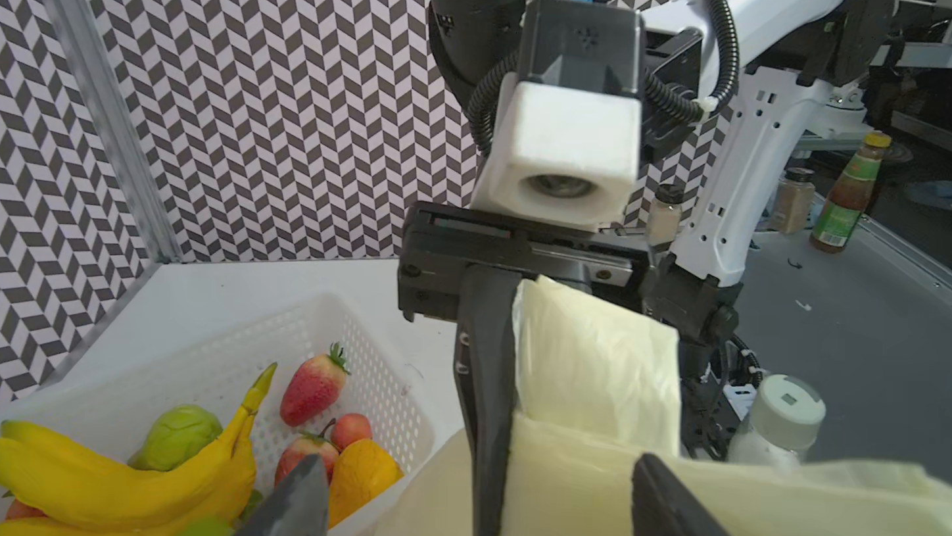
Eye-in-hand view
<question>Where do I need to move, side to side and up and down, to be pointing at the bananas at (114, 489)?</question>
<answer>26.6 cm to the left, 22.6 cm down</answer>
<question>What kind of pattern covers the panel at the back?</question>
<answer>It has a repeating geometric pattern of slanted blocks in black, grey and white.</answer>
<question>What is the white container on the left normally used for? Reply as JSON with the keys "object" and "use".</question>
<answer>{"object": "white basket", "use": "holding or storing items such as fruit"}</answer>
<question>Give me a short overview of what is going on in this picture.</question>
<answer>A robot arm with a black gripper is holding a pale yellow, thin, flexible bag or sheet. To its left is a white container of fruit, and a dark surface on the right holds several bottles and jars. A patterned panel stands behind the scene.</answer>
